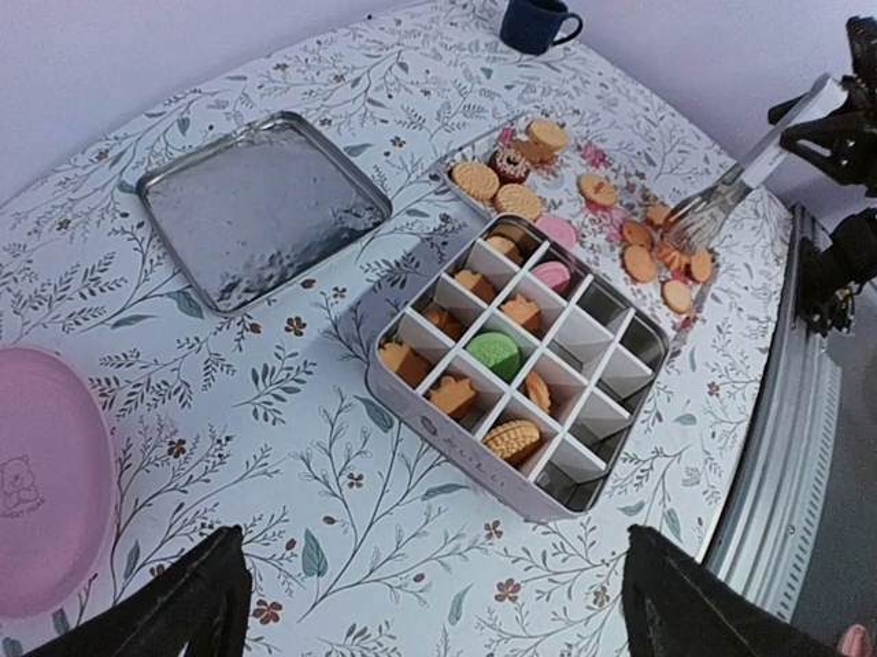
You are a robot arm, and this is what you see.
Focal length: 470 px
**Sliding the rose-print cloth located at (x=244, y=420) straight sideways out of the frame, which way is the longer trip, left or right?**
right

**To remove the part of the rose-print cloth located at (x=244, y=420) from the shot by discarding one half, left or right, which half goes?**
left

